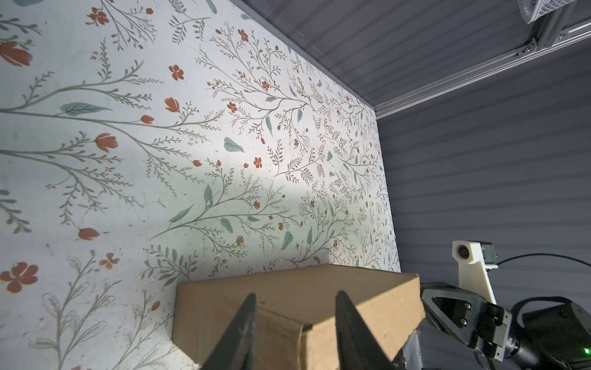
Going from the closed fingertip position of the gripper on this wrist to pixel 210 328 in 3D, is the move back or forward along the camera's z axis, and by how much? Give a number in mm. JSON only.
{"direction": "forward", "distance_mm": 72}

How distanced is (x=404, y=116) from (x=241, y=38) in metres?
0.705

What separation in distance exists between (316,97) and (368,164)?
29.1cm

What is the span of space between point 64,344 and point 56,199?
9.9cm

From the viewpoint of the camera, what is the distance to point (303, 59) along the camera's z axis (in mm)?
460

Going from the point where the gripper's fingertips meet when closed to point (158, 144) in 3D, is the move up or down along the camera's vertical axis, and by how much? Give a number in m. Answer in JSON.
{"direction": "up", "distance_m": 0.091}

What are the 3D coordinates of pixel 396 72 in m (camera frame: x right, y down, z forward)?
(0.313, -0.328, 0.643)

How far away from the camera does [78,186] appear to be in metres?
0.168

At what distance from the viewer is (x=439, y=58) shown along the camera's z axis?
599mm

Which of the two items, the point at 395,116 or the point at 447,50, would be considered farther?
the point at 395,116

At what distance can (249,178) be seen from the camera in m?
0.299

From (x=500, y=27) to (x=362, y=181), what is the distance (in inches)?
18.79

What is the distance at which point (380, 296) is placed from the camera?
0.192 metres

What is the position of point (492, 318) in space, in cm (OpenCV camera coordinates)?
(26.7, 16.8, 28.0)

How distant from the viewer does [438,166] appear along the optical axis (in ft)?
2.412

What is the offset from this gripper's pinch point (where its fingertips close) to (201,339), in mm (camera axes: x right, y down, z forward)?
(-78, 69, 79)

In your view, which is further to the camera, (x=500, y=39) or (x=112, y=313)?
(x=500, y=39)

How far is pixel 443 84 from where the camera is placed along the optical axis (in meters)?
0.713

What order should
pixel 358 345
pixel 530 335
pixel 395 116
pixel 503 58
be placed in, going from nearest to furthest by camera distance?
pixel 358 345, pixel 530 335, pixel 503 58, pixel 395 116

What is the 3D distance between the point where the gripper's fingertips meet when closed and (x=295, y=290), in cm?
11.3

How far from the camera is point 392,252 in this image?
707 millimetres

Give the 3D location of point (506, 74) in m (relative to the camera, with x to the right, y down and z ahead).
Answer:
(0.640, -0.314, 0.628)

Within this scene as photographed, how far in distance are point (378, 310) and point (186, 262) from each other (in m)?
0.196

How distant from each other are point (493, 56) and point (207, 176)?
861mm

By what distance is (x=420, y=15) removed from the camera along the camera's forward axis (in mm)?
447

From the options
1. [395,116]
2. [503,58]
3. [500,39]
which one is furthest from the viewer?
[395,116]

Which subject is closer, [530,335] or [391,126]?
[530,335]
